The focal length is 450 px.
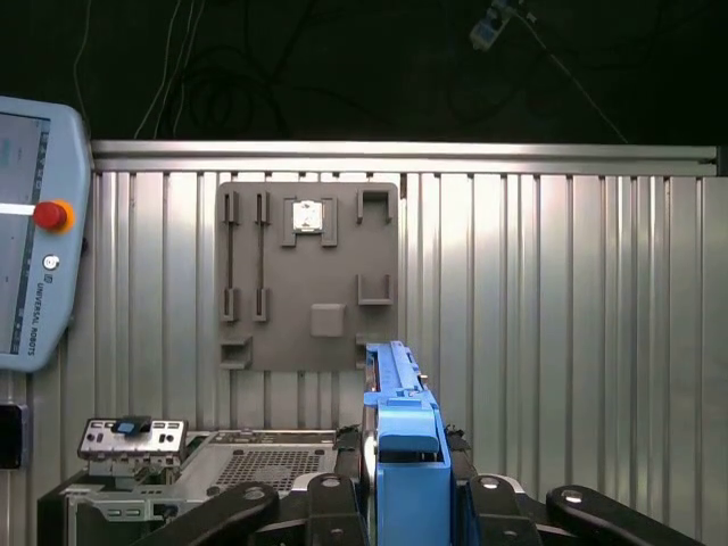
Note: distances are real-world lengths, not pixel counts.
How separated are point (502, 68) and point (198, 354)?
1.27 meters

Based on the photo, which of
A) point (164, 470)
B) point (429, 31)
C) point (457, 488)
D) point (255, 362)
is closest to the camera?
point (457, 488)

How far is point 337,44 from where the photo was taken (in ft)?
4.44

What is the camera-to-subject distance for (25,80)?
1.36 metres

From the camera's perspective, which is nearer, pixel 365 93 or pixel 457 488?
pixel 457 488

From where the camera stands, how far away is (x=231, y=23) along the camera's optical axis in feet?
4.44

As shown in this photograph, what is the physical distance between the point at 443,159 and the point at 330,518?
1.606 ft

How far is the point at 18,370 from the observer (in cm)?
48.7

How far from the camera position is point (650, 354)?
537 mm

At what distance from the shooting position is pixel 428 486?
0.415 feet

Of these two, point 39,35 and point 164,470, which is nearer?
point 164,470

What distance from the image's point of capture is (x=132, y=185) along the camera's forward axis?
0.53 metres

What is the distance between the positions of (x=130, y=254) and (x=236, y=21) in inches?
44.38

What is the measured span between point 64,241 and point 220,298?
178mm

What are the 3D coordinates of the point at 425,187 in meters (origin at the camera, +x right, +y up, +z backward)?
(0.073, 0.108, -0.532)

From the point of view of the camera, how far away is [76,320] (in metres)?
0.52

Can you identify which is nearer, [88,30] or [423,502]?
[423,502]

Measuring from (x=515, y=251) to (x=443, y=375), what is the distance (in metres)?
0.17

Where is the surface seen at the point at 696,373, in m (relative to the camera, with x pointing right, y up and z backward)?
(0.403, -0.115, -0.539)

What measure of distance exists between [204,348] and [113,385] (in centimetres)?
11.5

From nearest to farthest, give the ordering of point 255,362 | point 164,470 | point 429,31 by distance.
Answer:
point 164,470 < point 255,362 < point 429,31

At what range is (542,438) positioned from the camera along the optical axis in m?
0.53

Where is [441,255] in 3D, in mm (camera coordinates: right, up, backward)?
(92, 27, -532)
